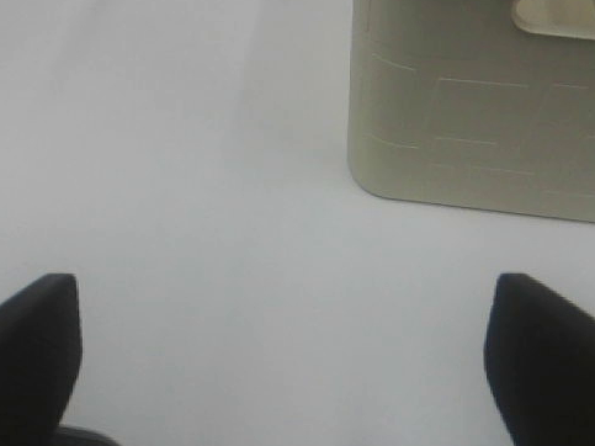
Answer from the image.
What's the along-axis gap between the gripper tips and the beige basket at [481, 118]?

Roughly 0.232 m ahead of the tips.

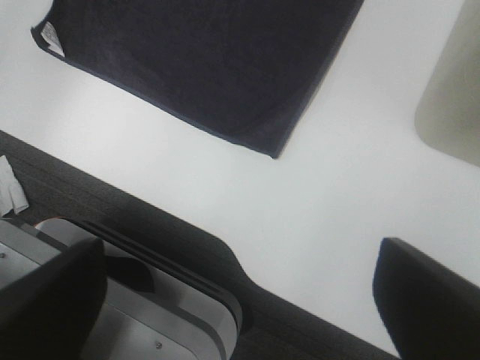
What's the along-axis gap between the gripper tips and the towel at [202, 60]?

Roughly 0.328 m ahead of the tips.

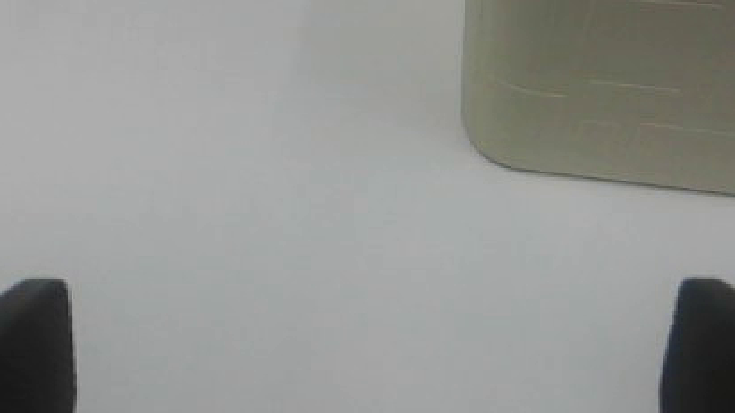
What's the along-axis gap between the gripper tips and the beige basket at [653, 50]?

Roughly 0.231 m ahead of the tips.

